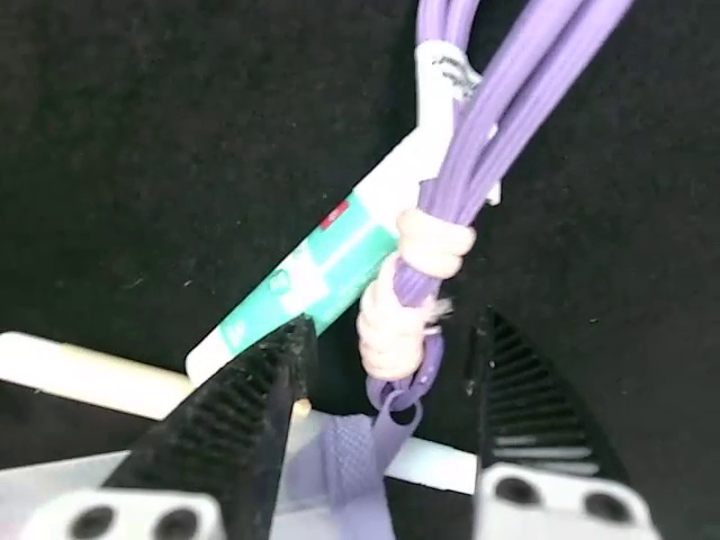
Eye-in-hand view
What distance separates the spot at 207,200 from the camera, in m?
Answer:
Measured from the camera, the spot at 207,200 is 0.125m away.
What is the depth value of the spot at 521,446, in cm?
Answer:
Measured from the camera, the spot at 521,446 is 9.3cm away.
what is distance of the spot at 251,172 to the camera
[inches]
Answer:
Seen from the camera, the spot at 251,172 lies at a depth of 4.9in.
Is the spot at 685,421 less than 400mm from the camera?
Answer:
Yes.
